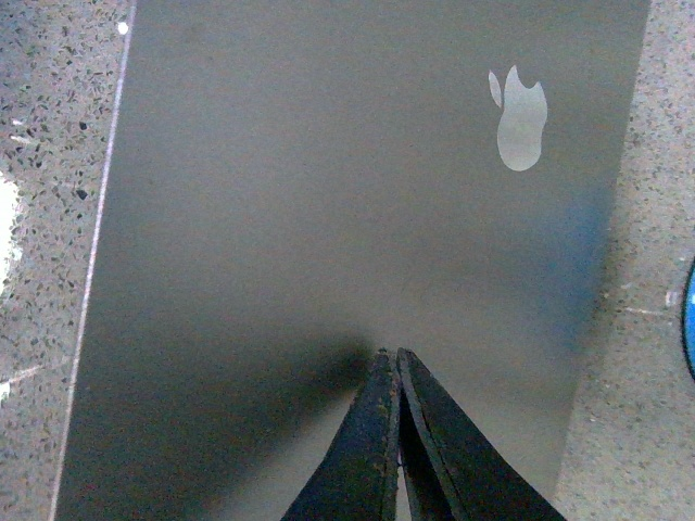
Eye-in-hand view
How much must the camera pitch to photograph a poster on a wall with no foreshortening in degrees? 77
